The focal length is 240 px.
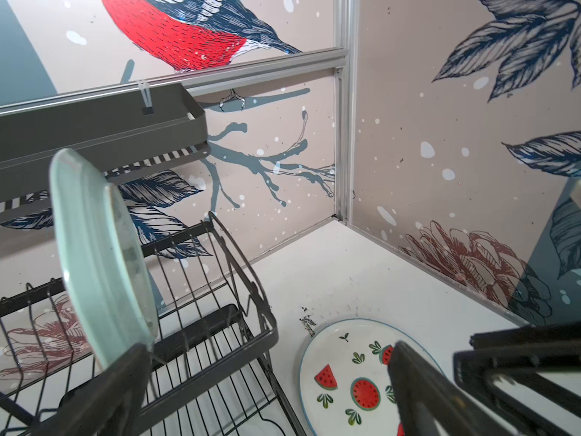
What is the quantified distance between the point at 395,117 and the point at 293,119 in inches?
9.01

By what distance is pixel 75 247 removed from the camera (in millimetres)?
124

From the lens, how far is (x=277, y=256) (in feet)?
2.15

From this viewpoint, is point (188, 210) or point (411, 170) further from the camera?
point (411, 170)

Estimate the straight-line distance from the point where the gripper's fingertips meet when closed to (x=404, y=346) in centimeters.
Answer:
5.0

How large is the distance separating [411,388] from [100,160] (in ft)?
1.13

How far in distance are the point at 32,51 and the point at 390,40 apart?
613 mm

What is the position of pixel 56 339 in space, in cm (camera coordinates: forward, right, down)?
(45.4, -47.5, 23.0)

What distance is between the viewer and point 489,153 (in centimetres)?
45.0

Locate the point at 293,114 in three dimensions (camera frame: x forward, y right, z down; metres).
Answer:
(0.600, 0.005, -0.237)

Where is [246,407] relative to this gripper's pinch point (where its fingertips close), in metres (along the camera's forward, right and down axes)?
(0.266, -0.056, 0.211)

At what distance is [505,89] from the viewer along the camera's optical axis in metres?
0.40

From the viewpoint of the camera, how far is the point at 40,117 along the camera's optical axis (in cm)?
29.8

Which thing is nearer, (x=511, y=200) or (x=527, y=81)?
(x=527, y=81)

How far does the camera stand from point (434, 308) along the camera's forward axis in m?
0.50

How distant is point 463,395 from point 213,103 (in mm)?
532

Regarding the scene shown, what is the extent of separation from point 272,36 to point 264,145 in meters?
0.21

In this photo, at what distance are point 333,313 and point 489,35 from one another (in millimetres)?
495

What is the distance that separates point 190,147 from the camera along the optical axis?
0.34m

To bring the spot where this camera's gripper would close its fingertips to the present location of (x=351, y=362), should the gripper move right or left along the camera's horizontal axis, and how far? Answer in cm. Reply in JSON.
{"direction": "right", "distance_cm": 10.5}

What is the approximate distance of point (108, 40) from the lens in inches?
14.05

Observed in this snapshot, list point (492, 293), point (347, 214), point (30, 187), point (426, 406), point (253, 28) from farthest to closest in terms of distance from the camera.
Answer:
1. point (347, 214)
2. point (492, 293)
3. point (253, 28)
4. point (30, 187)
5. point (426, 406)

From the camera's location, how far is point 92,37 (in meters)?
0.34

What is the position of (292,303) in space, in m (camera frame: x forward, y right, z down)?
(0.529, 0.001, 0.170)

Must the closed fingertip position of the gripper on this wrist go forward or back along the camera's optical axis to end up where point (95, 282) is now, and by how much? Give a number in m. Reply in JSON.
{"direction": "forward", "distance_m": 0.034}

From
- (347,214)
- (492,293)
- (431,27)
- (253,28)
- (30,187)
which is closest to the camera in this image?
(30,187)

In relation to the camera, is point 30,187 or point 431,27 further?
point 431,27
